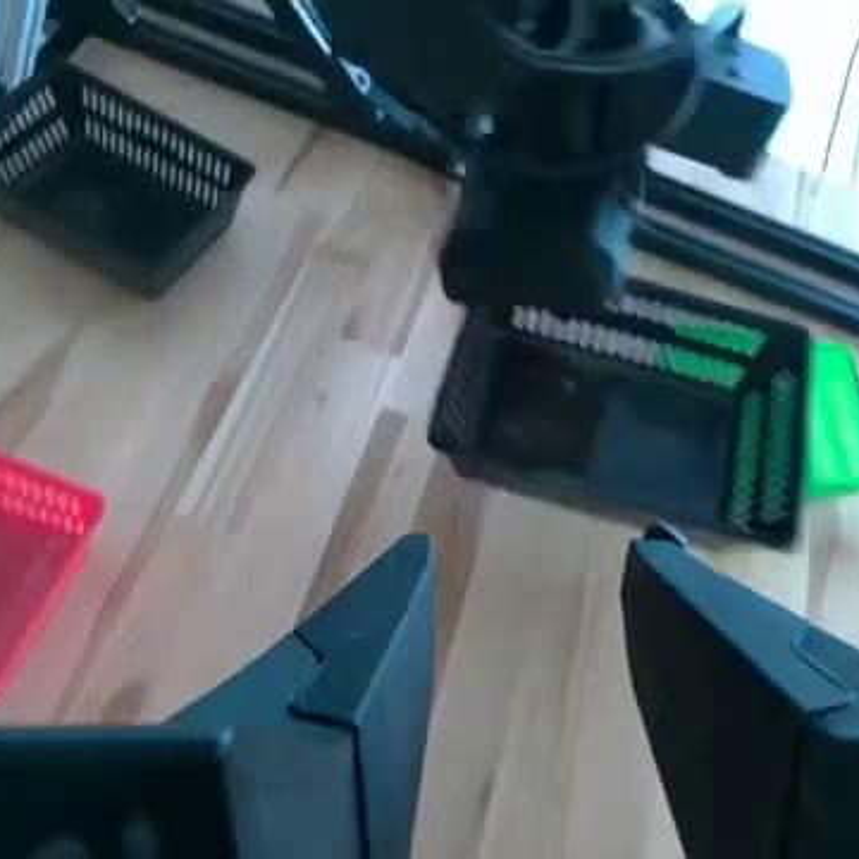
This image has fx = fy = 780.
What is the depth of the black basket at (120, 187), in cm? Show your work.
True span ≈ 15.0 cm
Opposite edges: (3, 122), (214, 239)
Apparent span = √((214 − 3)² + (239 − 122)²) = 241 px
Distance from the camera = focal length × true span ÷ apparent span = 780 × 15.0 ÷ 241 = 48.5 cm
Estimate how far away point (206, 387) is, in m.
0.486
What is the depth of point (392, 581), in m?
0.087
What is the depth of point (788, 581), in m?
0.529
